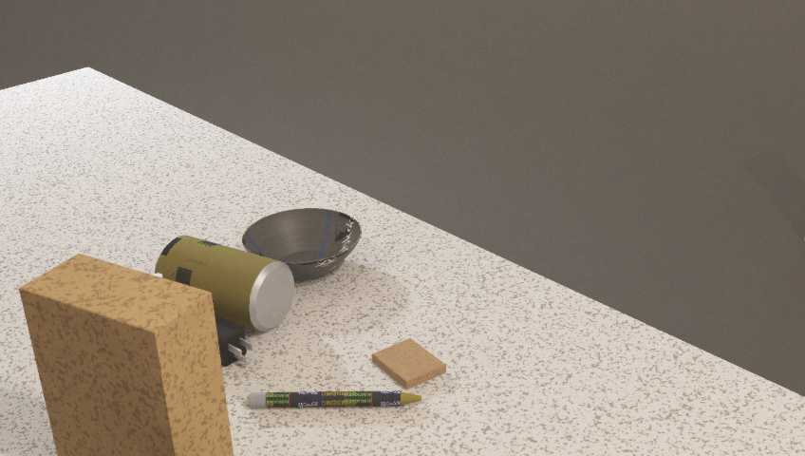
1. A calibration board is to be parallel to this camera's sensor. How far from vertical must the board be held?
27 degrees
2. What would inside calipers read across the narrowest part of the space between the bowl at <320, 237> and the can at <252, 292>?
0.5 in
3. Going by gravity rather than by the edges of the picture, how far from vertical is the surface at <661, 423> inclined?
90 degrees
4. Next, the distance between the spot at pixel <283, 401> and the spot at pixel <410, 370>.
4.4 in
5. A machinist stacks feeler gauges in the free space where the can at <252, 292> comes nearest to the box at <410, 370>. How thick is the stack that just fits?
4.2 in
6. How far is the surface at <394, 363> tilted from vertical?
89 degrees
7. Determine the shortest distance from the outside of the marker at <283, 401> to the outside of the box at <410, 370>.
0.5 in
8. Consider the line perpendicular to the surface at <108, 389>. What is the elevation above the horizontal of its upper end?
0 degrees
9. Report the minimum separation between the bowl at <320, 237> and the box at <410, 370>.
5.1 in
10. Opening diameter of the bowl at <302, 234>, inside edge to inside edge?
4.6 in
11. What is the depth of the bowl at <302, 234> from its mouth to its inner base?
1.4 in
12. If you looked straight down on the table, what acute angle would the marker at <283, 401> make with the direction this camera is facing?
87 degrees
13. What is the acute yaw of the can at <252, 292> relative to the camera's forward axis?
58 degrees
